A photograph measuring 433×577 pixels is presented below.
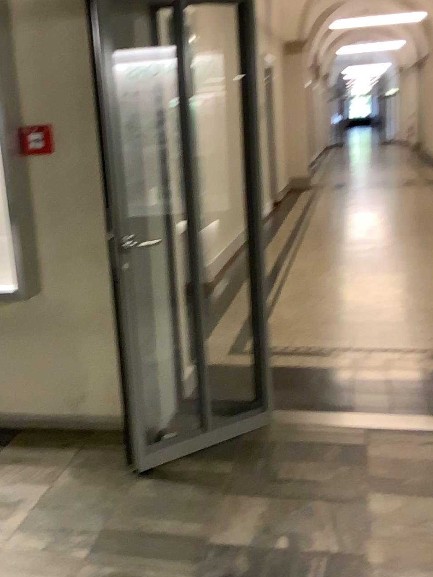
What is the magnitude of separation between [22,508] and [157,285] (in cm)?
125

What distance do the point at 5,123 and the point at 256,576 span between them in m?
2.24

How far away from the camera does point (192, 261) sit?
3.37 metres

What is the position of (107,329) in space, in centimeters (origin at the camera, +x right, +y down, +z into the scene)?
(-55, 21, 360)

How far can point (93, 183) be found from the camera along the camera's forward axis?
342 cm

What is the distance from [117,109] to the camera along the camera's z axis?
3327 millimetres

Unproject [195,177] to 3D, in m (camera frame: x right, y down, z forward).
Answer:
(-0.10, -0.53, 3.43)

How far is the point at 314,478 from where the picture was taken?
317cm

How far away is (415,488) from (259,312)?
1.06 m

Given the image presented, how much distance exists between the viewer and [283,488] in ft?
10.2

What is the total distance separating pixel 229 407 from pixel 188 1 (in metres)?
2.02

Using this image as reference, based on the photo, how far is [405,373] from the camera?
4369 mm

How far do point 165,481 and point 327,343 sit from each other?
6.75 ft

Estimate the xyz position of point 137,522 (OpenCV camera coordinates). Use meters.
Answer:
(-0.31, 0.93, 2.87)

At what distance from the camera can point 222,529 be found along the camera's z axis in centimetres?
281

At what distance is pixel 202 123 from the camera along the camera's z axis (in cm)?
350

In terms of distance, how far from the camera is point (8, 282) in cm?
355
